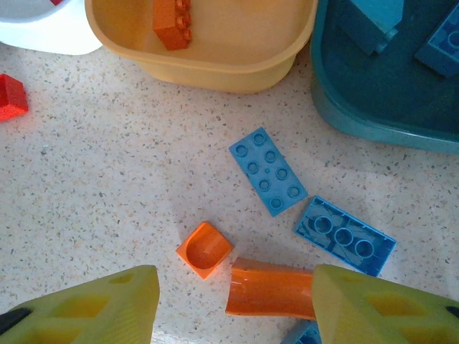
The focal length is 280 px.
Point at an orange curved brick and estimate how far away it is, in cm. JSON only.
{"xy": [265, 288], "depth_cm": 20.0}
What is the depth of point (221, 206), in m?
0.233
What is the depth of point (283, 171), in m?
0.211
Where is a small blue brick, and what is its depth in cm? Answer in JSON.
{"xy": [280, 189], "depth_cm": 21.0}
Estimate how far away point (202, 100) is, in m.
0.247
